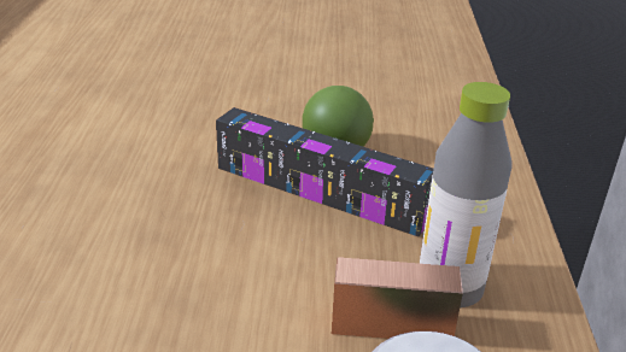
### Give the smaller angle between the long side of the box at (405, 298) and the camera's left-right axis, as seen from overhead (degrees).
5°.

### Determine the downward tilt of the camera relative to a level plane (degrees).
33°.

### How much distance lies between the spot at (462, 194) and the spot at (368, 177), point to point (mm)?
128 mm.

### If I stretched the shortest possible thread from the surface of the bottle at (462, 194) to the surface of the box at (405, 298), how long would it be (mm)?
9 mm.

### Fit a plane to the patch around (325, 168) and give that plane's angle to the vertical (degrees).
0°.

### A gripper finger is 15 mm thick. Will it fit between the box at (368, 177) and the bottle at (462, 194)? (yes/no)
Yes.

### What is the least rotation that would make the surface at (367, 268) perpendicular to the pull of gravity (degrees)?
0°.

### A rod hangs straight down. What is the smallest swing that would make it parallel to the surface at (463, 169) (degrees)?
21°.

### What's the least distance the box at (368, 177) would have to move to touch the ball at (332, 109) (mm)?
21 mm.

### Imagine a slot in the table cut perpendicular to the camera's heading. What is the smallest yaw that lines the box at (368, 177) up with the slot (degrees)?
29°.

